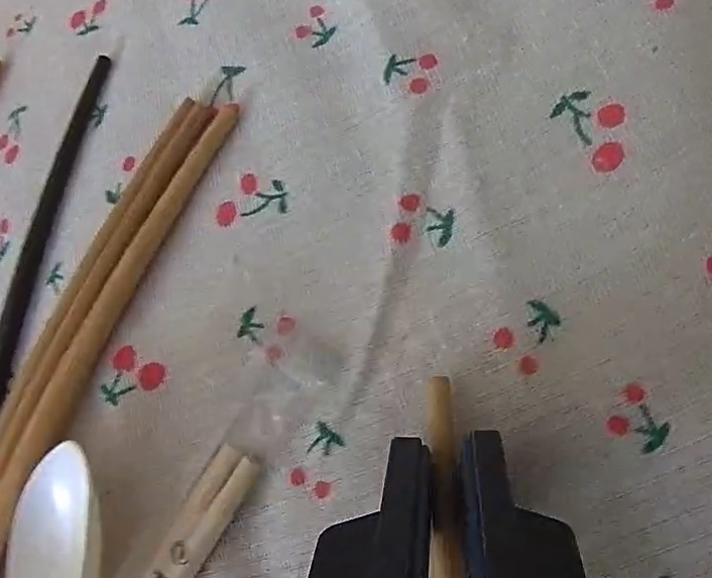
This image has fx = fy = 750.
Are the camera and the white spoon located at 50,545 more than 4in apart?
yes
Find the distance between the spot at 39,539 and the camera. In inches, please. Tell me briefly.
Roughly 6.0in.
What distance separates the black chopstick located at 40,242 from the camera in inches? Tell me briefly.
7.3in or so.
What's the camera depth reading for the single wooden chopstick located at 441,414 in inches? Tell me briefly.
Roughly 5.2in.
